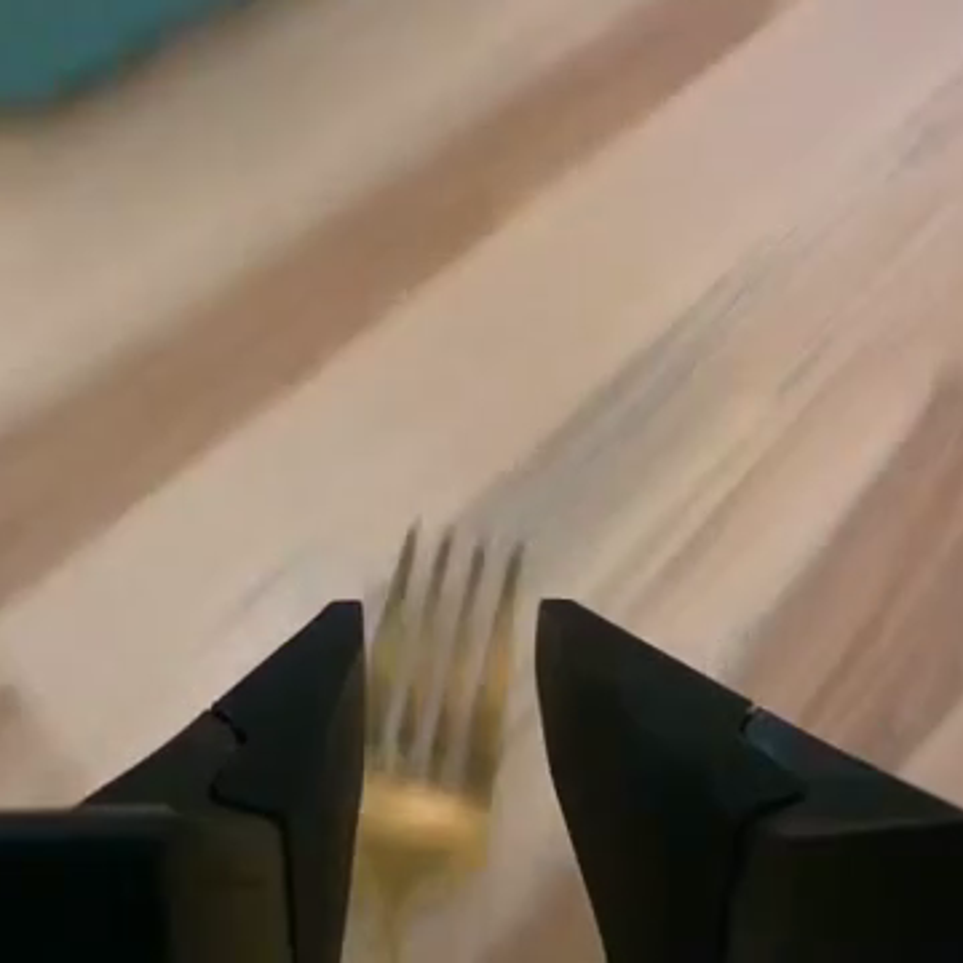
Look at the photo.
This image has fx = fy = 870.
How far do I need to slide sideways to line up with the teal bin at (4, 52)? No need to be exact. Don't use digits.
Left ninety-three millimetres

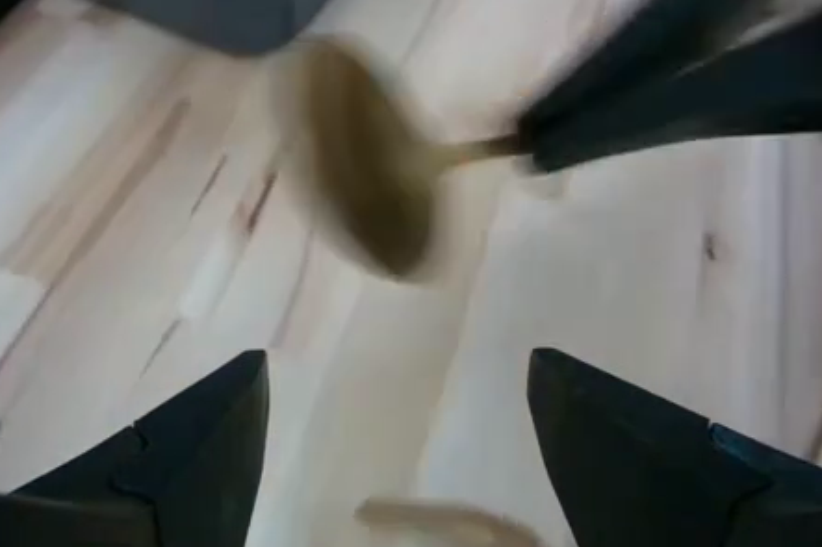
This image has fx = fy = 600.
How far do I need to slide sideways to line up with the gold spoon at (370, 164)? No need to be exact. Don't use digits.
Left five millimetres

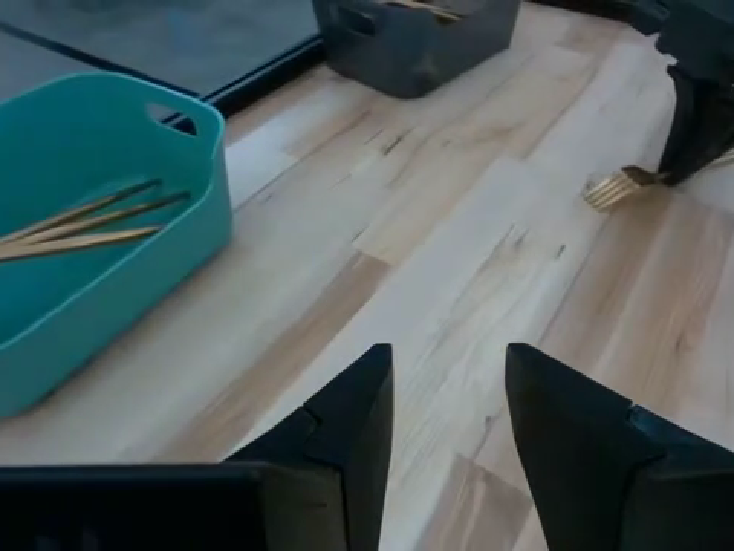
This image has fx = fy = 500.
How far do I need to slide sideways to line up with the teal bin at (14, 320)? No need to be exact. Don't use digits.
Left two hundred thirty-eight millimetres

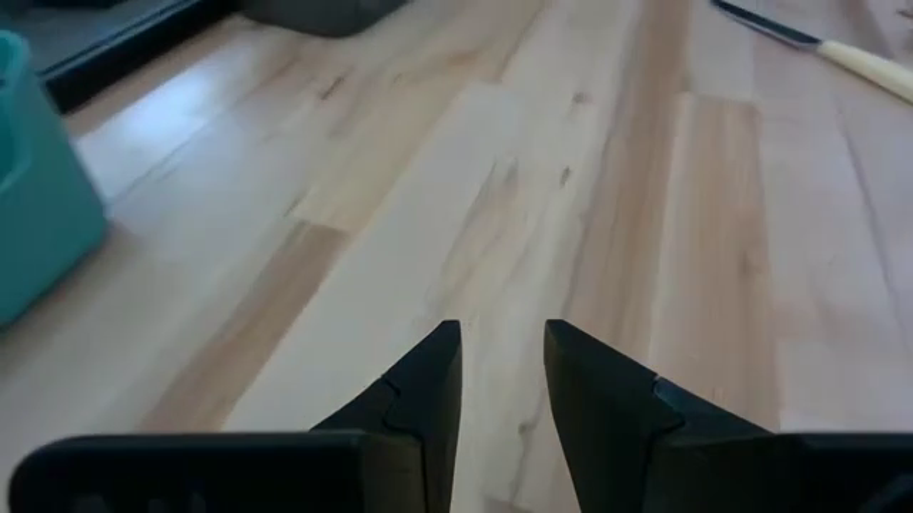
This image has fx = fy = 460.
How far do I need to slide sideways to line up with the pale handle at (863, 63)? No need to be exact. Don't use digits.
Right two hundred forty-three millimetres

